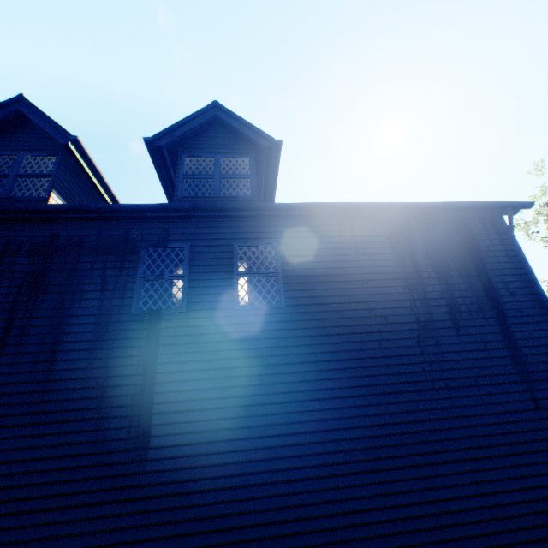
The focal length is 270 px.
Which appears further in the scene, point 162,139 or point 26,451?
point 162,139

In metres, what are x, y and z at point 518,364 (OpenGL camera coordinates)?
(5.04, -1.86, -5.65)

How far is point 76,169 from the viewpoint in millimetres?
7711

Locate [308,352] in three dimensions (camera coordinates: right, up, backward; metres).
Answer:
(0.68, -1.54, -5.39)

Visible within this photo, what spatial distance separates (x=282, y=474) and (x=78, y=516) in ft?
10.2

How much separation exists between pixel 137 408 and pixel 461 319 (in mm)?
6688

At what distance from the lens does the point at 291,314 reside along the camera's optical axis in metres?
5.69

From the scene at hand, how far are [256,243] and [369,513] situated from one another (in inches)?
208

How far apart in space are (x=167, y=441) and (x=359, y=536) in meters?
3.38

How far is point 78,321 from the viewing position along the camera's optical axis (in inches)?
207

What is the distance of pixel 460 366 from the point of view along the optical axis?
554cm

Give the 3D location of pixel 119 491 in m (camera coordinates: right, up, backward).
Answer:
(-2.40, -3.38, -4.25)

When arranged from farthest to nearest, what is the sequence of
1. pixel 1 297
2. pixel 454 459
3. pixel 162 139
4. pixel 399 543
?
pixel 162 139, pixel 1 297, pixel 454 459, pixel 399 543

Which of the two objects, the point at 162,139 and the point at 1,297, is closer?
the point at 1,297

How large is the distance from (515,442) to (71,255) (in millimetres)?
9425

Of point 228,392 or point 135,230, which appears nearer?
point 228,392

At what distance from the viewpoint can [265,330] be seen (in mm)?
5504

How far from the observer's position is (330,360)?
5.37m

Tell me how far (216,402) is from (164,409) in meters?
0.88

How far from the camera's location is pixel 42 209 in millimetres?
5781

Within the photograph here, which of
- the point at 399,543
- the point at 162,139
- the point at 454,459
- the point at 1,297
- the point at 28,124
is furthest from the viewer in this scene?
the point at 28,124

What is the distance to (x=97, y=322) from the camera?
208 inches

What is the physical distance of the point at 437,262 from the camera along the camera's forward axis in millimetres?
6547
